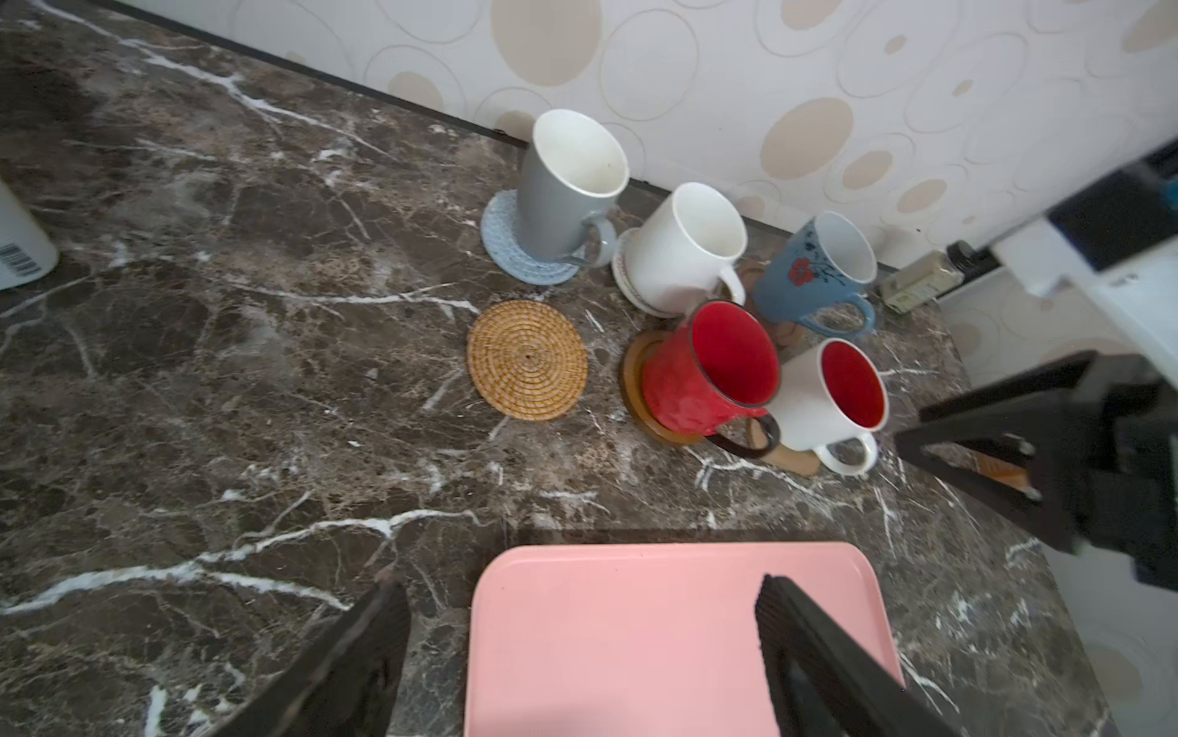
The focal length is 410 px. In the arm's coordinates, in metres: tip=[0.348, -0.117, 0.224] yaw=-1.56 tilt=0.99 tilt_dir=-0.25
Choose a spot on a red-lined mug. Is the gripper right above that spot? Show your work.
Red-lined mug: pixel (713, 387)
Going straight down, the gripper lands at: (459, 602)
Error right in the image ≈ 0.153 m
Error up in the image ≈ 0.128 m
Image right, in the arm's axes = (cos(yaw), sin(yaw)) = (cos(-1.56), sin(-1.56)) = (0.011, -1.000)
Image up, in the arm's axes = (-sin(yaw), cos(yaw)) = (1.000, 0.011)
Move = error right × image right + error up × image up = 0.153 × (0.011, -1.000) + 0.128 × (1.000, 0.011) = (0.130, -0.152) m
New position = tip + move = (0.348, -0.117) + (0.130, -0.152) = (0.478, -0.269) m
Distance to move = √(0.130² + (-0.152)²) = 0.200 m
Lined up (within 0.02 m)? 0.200 ≥ 0.02, so no
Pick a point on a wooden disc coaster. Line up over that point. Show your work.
Wooden disc coaster: pixel (635, 364)
Going straight down, the gripper lands at: (459, 602)
Error right in the image ≈ 0.138 m
Error up in the image ≈ 0.184 m
Image right, in the arm's axes = (cos(yaw), sin(yaw)) = (cos(-1.56), sin(-1.56)) = (0.011, -1.000)
Image up, in the arm's axes = (-sin(yaw), cos(yaw)) = (1.000, 0.011)
Move = error right × image right + error up × image up = 0.138 × (0.011, -1.000) + 0.184 × (1.000, 0.011) = (0.186, -0.136) m
New position = tip + move = (0.348, -0.117) + (0.186, -0.136) = (0.534, -0.253) m
Distance to move = √(0.186² + (-0.136)²) = 0.230 m
Lined up to begin with (within 0.02 m)? 0.230 ≥ 0.02, so no
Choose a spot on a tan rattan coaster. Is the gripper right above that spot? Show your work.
Tan rattan coaster: pixel (525, 349)
Going straight down, the gripper lands at: (459, 602)
Error right in the image ≈ 0.032 m
Error up in the image ≈ 0.181 m
Image right, in the arm's axes = (cos(yaw), sin(yaw)) = (cos(-1.56), sin(-1.56)) = (0.011, -1.000)
Image up, in the arm's axes = (-sin(yaw), cos(yaw)) = (1.000, 0.011)
Move = error right × image right + error up × image up = 0.032 × (0.011, -1.000) + 0.181 × (1.000, 0.011) = (0.181, -0.030) m
New position = tip + move = (0.348, -0.117) + (0.181, -0.030) = (0.529, -0.147) m
Distance to move = √(0.181² + (-0.030)²) = 0.183 m
Lined up (within 0.02 m)? 0.183 ≥ 0.02, so no
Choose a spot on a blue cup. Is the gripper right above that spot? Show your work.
Blue cup: pixel (824, 267)
Going straight down, the gripper lands at: (459, 602)
Error right in the image ≈ 0.297 m
Error up in the image ≈ 0.264 m
Image right, in the arm's axes = (cos(yaw), sin(yaw)) = (cos(-1.56), sin(-1.56)) = (0.011, -1.000)
Image up, in the arm's axes = (-sin(yaw), cos(yaw)) = (1.000, 0.011)
Move = error right × image right + error up × image up = 0.297 × (0.011, -1.000) + 0.264 × (1.000, 0.011) = (0.267, -0.294) m
New position = tip + move = (0.348, -0.117) + (0.267, -0.294) = (0.615, -0.411) m
Distance to move = √(0.267² + (-0.294)²) = 0.397 m
Lined up (within 0.02 m)? 0.397 ≥ 0.02, so no
